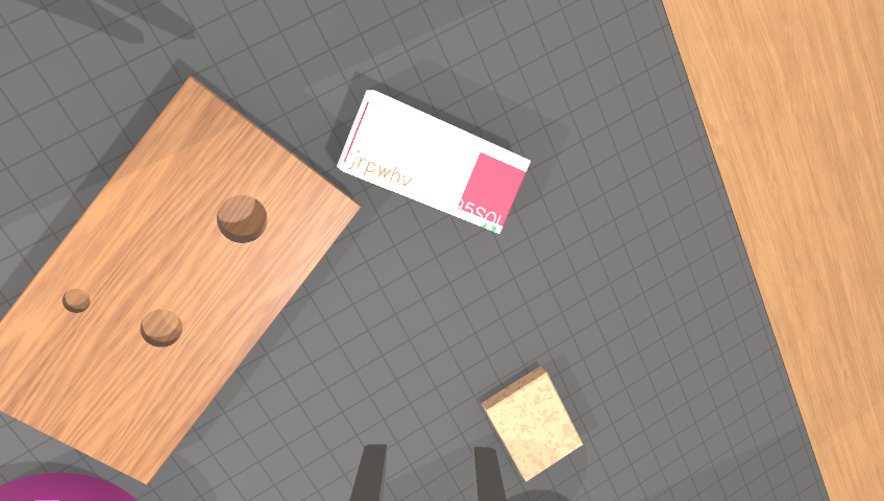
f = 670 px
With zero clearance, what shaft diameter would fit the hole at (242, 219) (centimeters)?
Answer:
2
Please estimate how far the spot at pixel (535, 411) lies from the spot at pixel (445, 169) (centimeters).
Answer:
15
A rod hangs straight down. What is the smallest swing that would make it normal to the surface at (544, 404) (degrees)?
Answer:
0
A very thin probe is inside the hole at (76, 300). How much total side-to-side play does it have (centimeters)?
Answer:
1
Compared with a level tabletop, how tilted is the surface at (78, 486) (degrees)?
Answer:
90
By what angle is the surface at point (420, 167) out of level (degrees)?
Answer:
0
